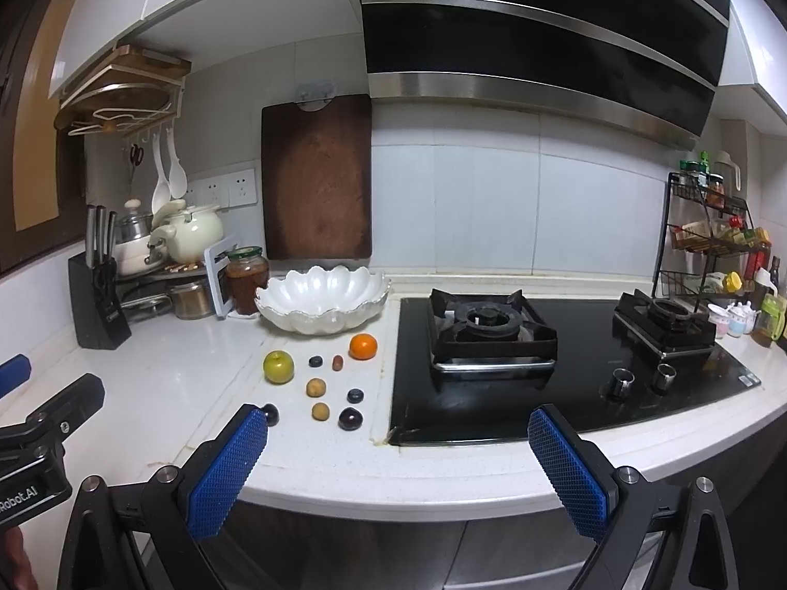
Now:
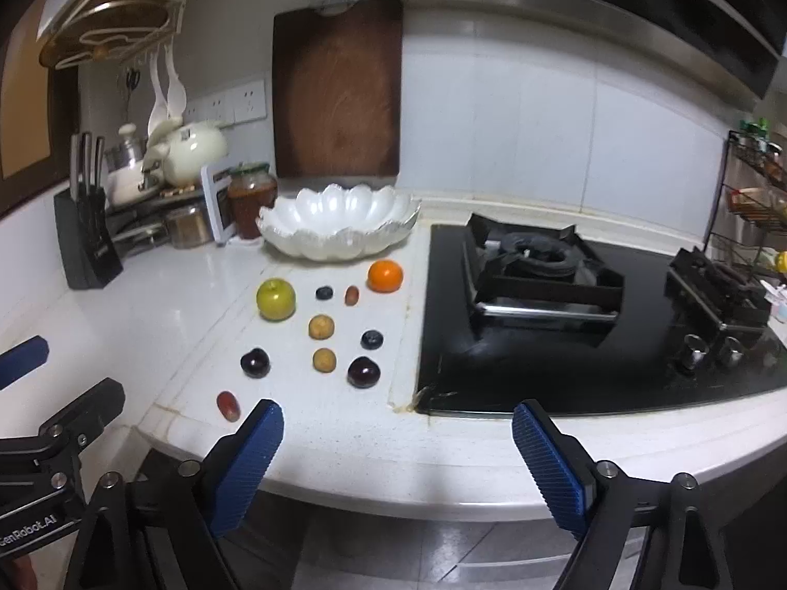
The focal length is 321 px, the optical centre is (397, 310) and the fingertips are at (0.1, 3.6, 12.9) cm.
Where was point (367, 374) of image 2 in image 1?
[353, 419]
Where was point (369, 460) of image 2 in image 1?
[359, 476]
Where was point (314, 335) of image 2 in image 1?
[311, 394]
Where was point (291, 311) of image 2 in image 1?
[291, 376]
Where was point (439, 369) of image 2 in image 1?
[406, 414]
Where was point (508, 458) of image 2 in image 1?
[459, 471]
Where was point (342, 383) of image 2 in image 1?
[335, 427]
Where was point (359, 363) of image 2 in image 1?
[346, 412]
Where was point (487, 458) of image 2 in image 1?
[444, 472]
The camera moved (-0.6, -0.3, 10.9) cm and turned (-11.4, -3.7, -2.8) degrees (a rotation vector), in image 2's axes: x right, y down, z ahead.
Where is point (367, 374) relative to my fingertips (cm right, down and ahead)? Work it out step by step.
In image 1: (353, 419)
Lens distortion: too large to triangulate
Depth ≈ 27.4 cm
Right of the camera = (x - centre x) × depth / focal length = (367 - 397) × 27.4 / 321 = -2.6 cm
Down from the camera = (y - centre y) × depth / focal length = (374 - 310) × 27.4 / 321 = 5.5 cm
Offset = (right, down, depth) - fingertips = (-2.6, 5.5, 27.4) - (0.1, 3.6, 12.9) = (-2.7, 1.9, 14.5) cm
If I closed now, would that point be between the fingertips? no
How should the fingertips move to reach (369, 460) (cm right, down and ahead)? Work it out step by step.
In image 1: (359, 476)
Lens distortion: too large to triangulate
Depth ≈ 22.2 cm
Right of the camera ≈ -2.1 cm
Down from the camera ≈ 11.3 cm
Offset = (right, down, depth) - fingertips = (-2.1, 11.3, 22.2) - (0.1, 3.6, 12.9) = (-2.2, 7.7, 9.3) cm
If I closed now, would that point be between the fingertips? no
